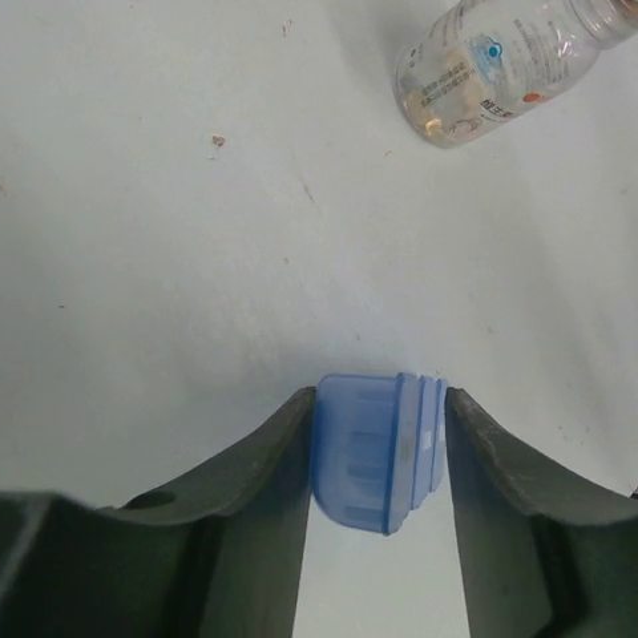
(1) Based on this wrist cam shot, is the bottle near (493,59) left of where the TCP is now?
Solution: no
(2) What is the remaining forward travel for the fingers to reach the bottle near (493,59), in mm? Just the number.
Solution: 114
